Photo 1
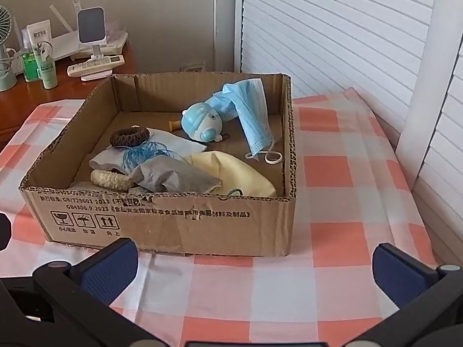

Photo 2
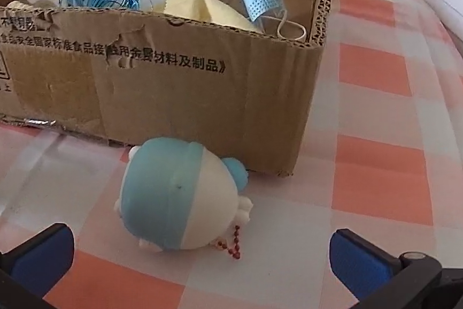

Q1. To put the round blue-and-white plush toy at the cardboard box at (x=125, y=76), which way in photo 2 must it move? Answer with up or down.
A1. Up

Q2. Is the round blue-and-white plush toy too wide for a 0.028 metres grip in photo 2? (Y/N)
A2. Y

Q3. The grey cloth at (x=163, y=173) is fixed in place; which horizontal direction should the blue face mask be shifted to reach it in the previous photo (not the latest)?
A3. Left

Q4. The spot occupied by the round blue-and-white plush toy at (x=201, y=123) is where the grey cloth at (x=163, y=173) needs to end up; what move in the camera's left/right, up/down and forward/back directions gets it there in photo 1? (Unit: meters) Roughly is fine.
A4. 0.03 metres to the right / 0.06 metres up / 0.08 metres forward

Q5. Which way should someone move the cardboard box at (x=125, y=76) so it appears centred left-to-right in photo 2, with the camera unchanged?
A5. Right

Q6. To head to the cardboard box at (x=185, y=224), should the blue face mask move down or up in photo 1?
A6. Down

